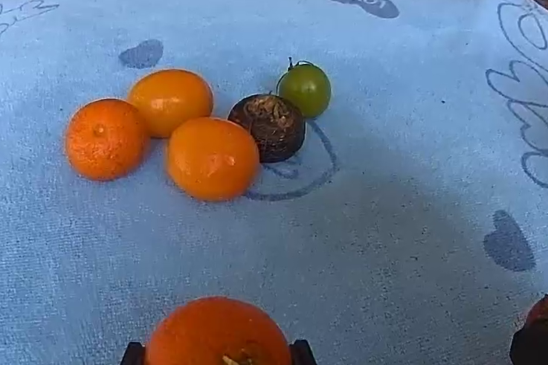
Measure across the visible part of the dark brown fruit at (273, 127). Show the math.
True size ≈ 3.7 cm
Endpoints: (250, 96), (293, 154)
Size in the image = √((293 - 250)² + (154 - 96)²) = 72 px
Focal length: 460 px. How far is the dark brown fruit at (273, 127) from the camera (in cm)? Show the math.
Depth = focal length · true size / size in the image = 460 · 3.7 / 72 = 23.6 cm
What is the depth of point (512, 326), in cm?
16.8
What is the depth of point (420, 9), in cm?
35.6
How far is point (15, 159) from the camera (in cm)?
22.4
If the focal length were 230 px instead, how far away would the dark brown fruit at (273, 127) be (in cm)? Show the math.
Depth = focal length · true size / size in the image = 230 · 3.7 / 72 = 11.8 cm
